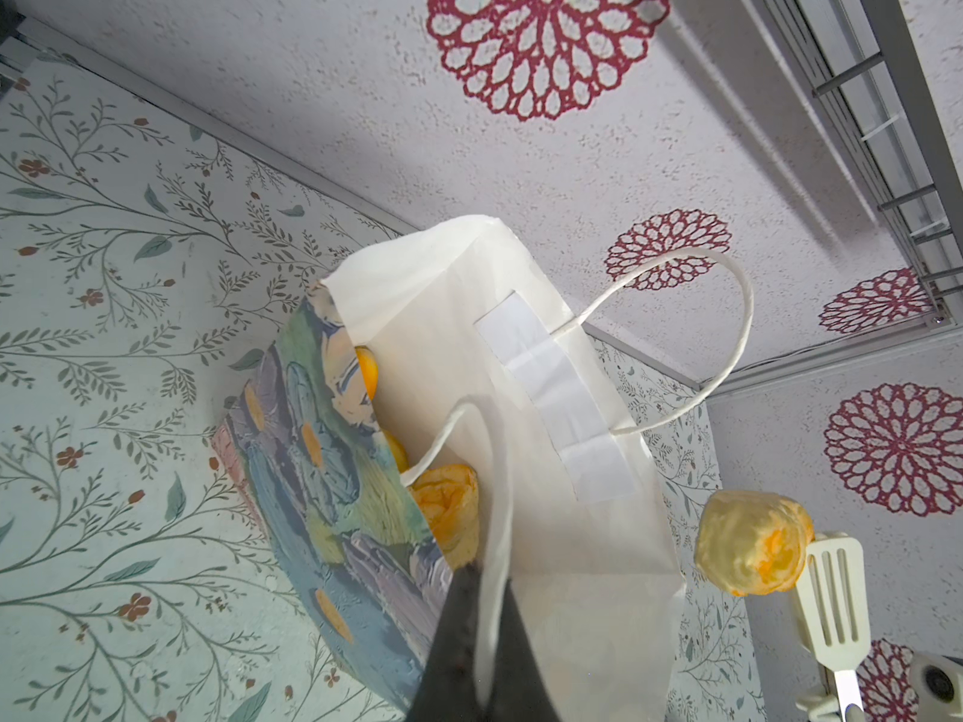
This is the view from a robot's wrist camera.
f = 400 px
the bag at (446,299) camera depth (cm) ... 25.5
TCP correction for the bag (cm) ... 1.8 left / 0.4 up
